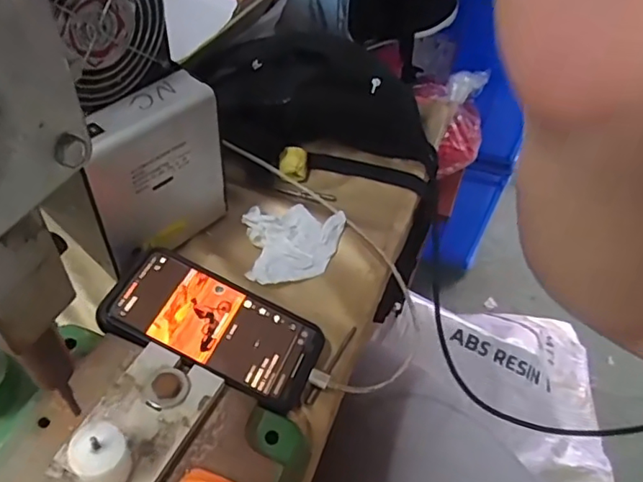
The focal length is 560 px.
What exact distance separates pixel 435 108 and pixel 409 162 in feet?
0.324

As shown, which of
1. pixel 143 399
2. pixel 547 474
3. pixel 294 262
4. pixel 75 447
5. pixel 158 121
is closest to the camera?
pixel 75 447

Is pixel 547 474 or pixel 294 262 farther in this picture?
pixel 547 474

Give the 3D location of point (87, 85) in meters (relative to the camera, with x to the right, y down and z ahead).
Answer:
(-0.175, -0.116, 0.412)

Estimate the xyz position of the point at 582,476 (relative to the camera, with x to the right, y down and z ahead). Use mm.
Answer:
(511, 463, 1133)

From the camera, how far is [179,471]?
13.68 inches

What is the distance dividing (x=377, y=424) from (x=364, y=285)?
0.452 ft

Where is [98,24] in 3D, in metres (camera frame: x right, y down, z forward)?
(-0.157, -0.153, 0.388)

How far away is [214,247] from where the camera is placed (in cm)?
51.9

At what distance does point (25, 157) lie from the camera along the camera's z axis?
160 mm

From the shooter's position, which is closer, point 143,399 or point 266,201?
point 143,399

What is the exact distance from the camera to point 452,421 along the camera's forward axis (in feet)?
1.866

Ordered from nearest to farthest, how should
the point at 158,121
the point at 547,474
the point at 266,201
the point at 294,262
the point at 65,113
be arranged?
1. the point at 65,113
2. the point at 158,121
3. the point at 294,262
4. the point at 266,201
5. the point at 547,474

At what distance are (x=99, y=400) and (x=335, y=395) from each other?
17.3 centimetres

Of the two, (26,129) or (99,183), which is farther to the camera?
(99,183)

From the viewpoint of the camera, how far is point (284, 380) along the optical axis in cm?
42.5

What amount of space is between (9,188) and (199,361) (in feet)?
0.916

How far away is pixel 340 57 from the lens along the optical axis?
1.856 ft

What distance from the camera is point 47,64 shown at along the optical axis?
6.10 inches

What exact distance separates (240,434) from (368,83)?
14.65 inches

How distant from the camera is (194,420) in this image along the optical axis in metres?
0.363

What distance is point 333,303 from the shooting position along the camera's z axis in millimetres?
487

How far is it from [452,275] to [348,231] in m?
1.014
